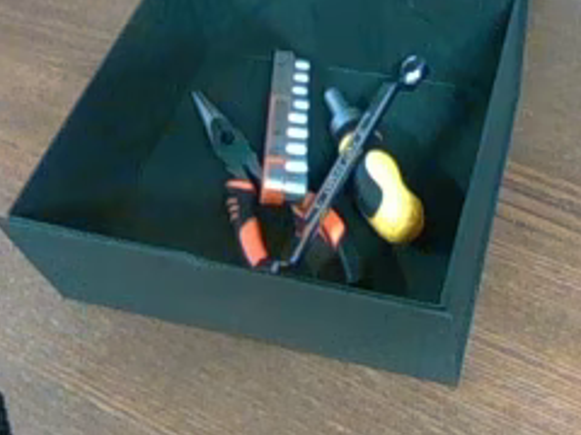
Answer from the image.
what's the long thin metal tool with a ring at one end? a wrench
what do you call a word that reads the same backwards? a palindrome
In this image, which is closer: the spot at pixel 151,216 or the spot at pixel 306,431? spot at pixel 306,431
Work out how far the dark green box at 231,291 is from the camera's viewpoint. In centimetres, please. A rough figure will do. Just the number. 34
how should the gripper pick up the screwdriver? Grip it around the thick part of its handle and lift it slowly so it doesn't snag on its neighbours.
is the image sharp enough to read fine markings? No, it's soft and low-res, so small markings are hard to make out.
how much further is the spot at pixel 102,172 than the spot at pixel 499,358 from the cam
In centimetres, please. A rough figure will do. Just the number. 6
